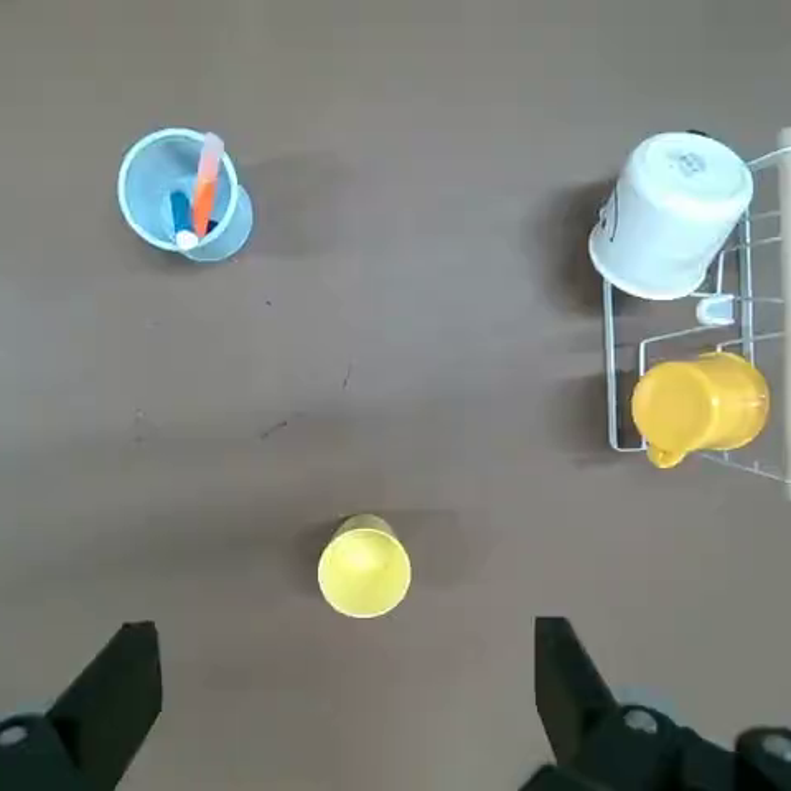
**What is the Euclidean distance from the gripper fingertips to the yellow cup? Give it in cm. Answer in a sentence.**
The gap is 41.4 centimetres.

